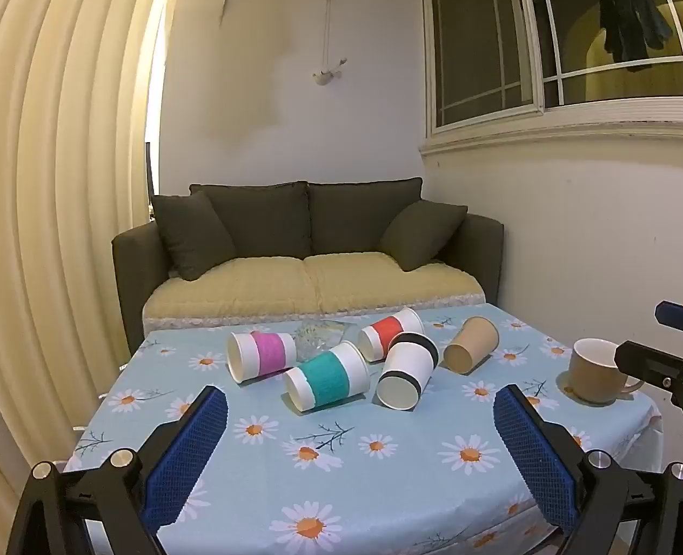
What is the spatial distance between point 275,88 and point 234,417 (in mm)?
1559

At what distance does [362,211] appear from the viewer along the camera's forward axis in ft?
4.842

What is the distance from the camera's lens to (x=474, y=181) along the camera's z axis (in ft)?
4.158

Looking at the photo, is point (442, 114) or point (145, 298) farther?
point (442, 114)

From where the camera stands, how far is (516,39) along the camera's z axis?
2.770ft

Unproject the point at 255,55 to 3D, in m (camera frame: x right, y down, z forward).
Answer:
(-0.448, -1.123, 1.381)

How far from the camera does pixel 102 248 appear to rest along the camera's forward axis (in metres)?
1.042

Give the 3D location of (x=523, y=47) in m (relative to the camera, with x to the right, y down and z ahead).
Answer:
(0.608, -0.815, 0.827)

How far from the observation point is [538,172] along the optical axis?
902 mm

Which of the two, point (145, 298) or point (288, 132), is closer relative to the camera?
point (145, 298)

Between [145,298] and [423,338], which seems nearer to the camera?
[423,338]

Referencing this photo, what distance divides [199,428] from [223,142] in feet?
5.386

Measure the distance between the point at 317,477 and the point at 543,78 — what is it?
1195 mm

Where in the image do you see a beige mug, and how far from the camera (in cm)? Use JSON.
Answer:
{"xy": [599, 371], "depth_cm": 32.6}

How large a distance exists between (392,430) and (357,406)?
61 mm

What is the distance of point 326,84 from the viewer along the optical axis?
148.8cm

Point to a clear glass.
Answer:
(319, 338)

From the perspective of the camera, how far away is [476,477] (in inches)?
10.48

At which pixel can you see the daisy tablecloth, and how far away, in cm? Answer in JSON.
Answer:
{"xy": [372, 475], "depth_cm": 28.5}

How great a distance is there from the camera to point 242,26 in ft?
4.310

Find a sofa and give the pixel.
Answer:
(307, 259)
